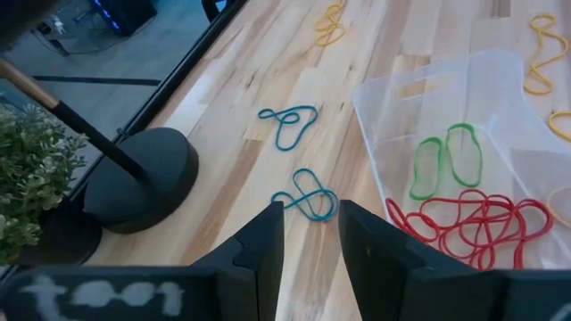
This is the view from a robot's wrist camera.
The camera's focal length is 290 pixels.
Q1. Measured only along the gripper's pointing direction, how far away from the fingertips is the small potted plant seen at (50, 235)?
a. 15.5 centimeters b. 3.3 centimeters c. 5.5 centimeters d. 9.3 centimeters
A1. a

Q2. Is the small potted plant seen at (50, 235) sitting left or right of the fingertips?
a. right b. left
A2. b

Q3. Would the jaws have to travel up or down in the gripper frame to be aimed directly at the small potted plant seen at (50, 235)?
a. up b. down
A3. b

